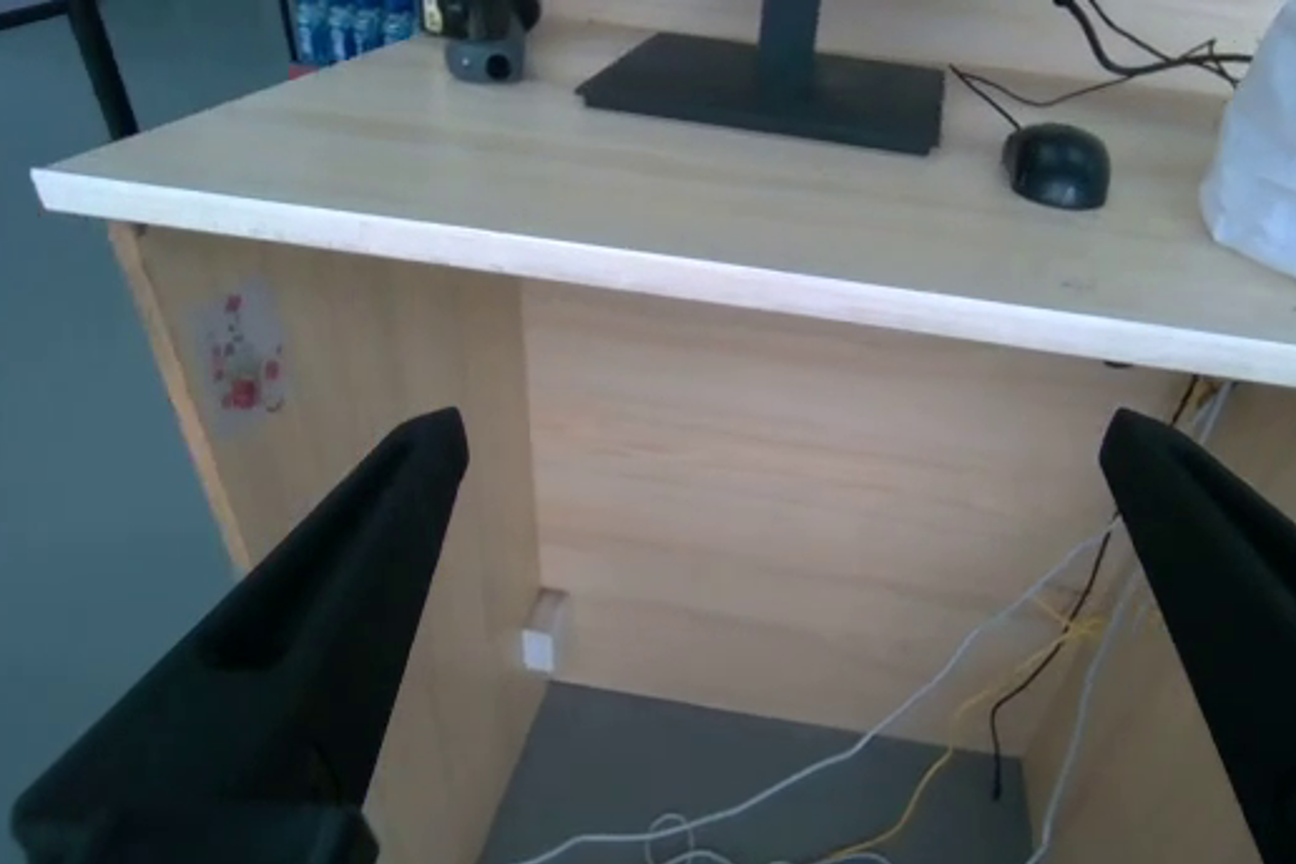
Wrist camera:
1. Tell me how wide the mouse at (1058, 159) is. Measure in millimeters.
51 mm.
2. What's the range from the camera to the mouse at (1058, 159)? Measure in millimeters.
425 mm.
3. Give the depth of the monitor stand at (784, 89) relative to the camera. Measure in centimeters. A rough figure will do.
52 cm.
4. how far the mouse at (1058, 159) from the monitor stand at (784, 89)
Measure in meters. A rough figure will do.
0.19 m.
